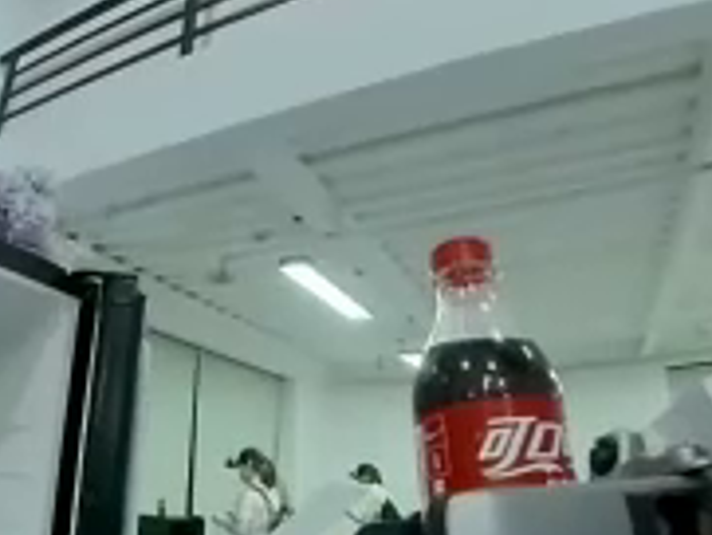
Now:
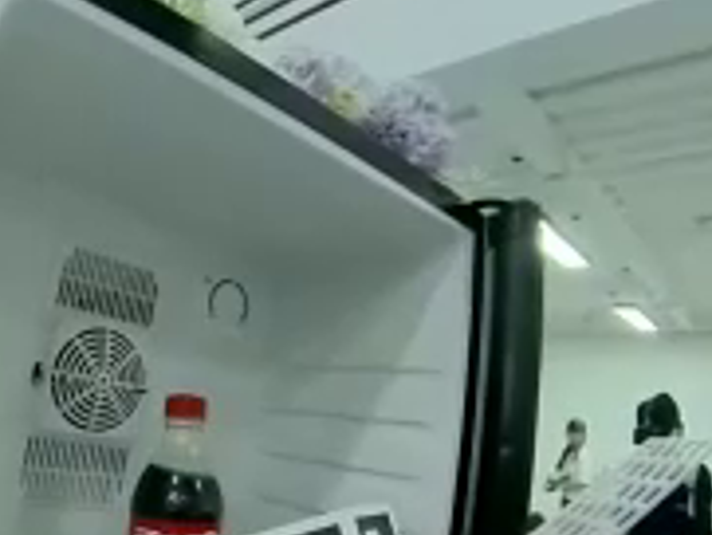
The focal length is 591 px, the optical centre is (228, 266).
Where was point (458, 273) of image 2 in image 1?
[60, 340]
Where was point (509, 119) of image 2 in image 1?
[283, 183]
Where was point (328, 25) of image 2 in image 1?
[110, 89]
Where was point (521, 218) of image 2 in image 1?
[121, 288]
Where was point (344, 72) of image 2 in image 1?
out of view
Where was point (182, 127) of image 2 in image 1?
out of view
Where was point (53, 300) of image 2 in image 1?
out of view
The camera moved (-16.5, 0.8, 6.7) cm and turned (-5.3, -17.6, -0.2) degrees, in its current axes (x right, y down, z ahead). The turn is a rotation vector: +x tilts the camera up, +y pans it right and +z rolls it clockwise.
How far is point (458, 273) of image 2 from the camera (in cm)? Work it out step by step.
Match in image 1: (60, 340)
Lens distortion: too large to triangulate
Depth by eye ≈ 44.0 cm
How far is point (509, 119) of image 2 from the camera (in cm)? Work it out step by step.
Match in image 1: (283, 183)
Lens distortion: too large to triangulate
Depth by eye ≈ 263.8 cm
